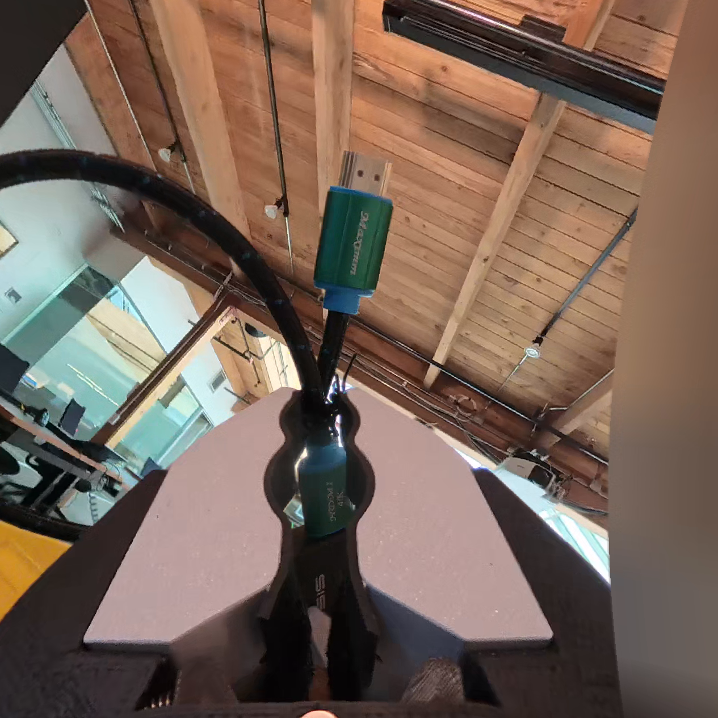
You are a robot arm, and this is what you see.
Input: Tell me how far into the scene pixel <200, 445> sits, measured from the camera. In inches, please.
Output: 3.9 in, roughly.
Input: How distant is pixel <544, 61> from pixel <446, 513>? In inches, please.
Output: About 95.1 in apart.
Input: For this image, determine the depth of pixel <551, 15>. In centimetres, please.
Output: Around 233.7 cm.
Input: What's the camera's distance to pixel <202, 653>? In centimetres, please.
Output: 5.6 cm from the camera.
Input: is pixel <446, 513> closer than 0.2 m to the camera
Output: yes
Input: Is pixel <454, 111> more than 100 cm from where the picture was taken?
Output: yes
